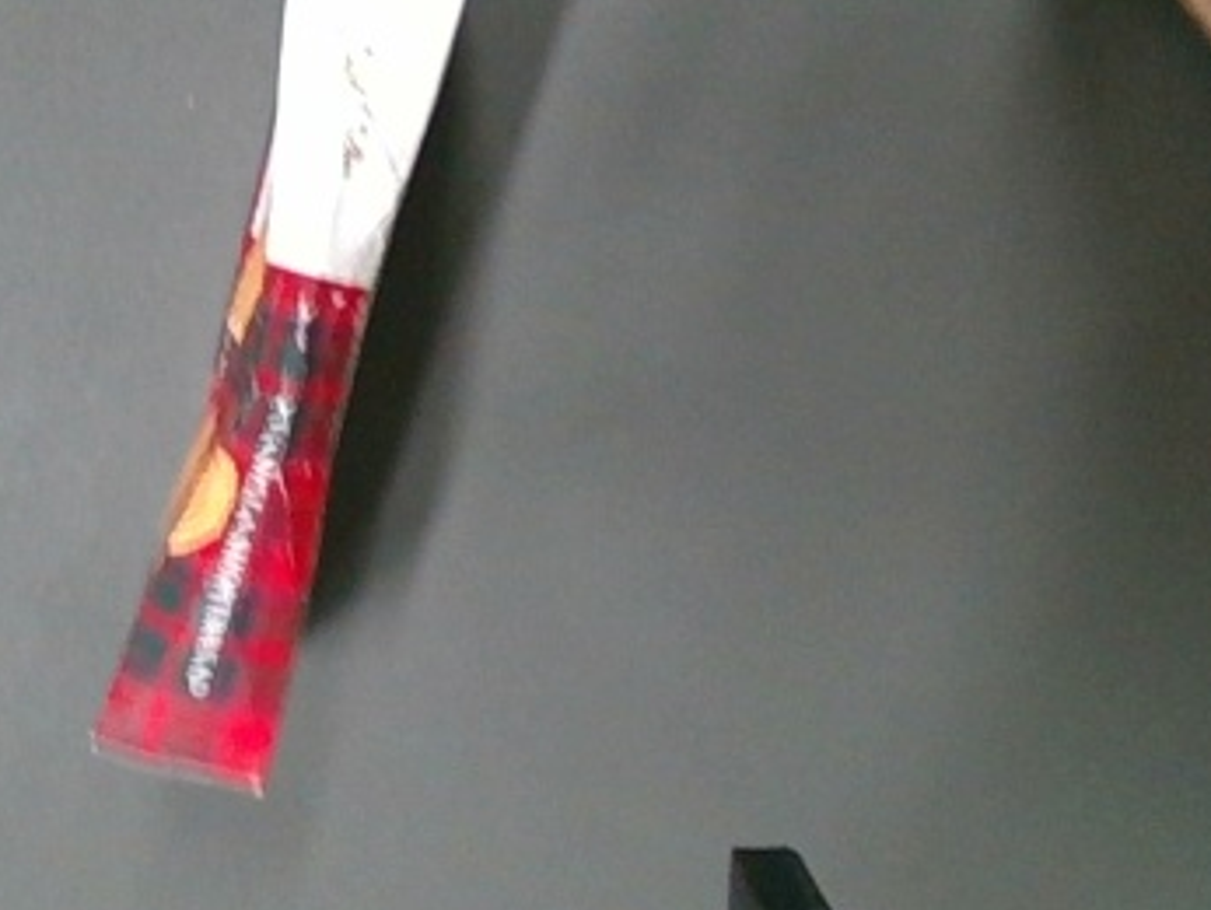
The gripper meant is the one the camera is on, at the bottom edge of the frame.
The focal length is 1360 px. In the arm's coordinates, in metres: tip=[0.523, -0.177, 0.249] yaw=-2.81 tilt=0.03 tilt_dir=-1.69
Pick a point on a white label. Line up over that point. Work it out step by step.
White label: pixel (369, 103)
Spot straight below the gripper: (377, 497)
Offset right in the picture ≈ 0.002 m
Offset up in the picture ≈ 0.104 m
Picture right, in the arm's axes = (cos(yaw), sin(yaw)) = (cos(-2.81), sin(-2.81)) = (-0.946, -0.326)
Picture up, in the arm's axes = (-sin(yaw), cos(yaw)) = (0.326, -0.946)
Move = offset right · picture right + offset up · picture up = 0.002 · (-0.946, -0.326) + 0.104 · (0.326, -0.946) = (0.032, -0.099) m
Target = tip + move = (0.523, -0.177) + (0.032, -0.099) = (0.555, -0.276) m
Length of the move = √(0.032² + (-0.099)²) = 0.104 m
Lined up before the move (within 0.02 m)? 0.104 ≥ 0.02, so no
